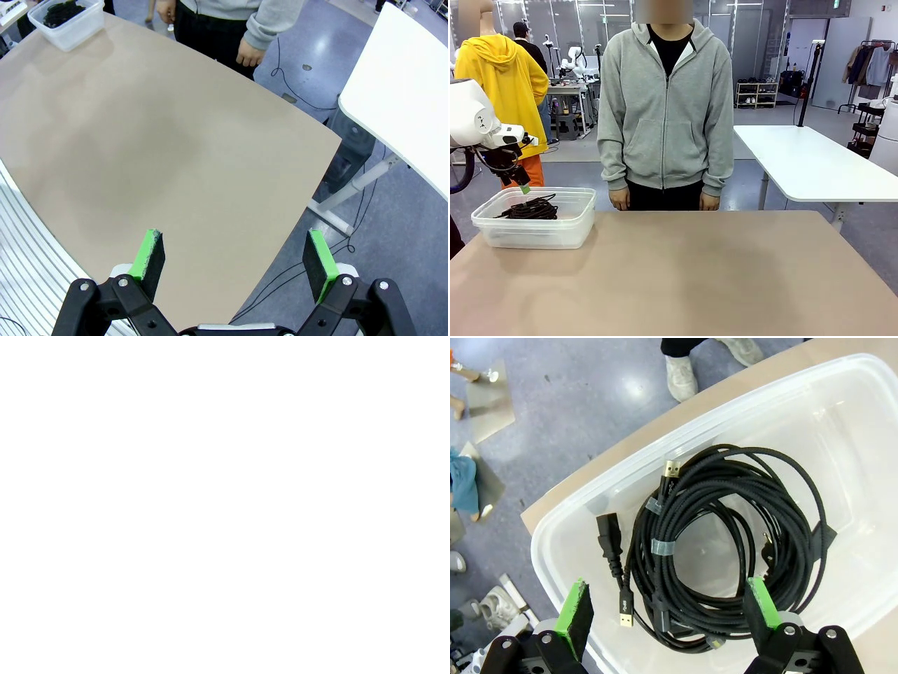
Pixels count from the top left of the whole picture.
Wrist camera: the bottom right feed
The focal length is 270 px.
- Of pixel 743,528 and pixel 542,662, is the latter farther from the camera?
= No.
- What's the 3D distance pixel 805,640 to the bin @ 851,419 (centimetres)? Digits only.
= 23.6
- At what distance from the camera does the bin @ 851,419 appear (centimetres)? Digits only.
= 22.9
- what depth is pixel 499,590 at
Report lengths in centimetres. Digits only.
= 122.9
